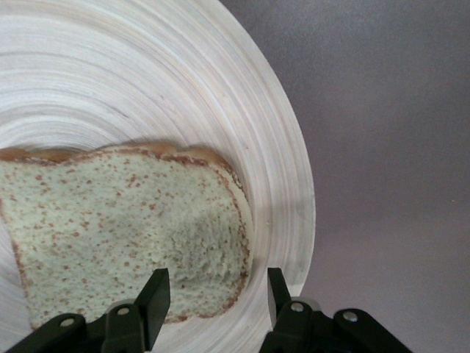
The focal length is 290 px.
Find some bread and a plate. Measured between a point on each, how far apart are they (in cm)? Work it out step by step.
Bread: pixel (97, 218), depth ≈ 16.1 cm
Plate: pixel (97, 73), depth ≈ 14.7 cm
Offset in the image plane ≈ 7.8 cm
Depth offset = 16.1 - 14.7 = 1.4 cm
Total distance = sqrt(offset in the image plane^2 + depth offset^2) = sqrt(7.8^2 + 1.4^2) = 7.9 cm
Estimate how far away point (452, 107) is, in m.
0.182
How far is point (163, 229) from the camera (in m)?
0.164
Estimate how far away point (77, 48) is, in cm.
14.1
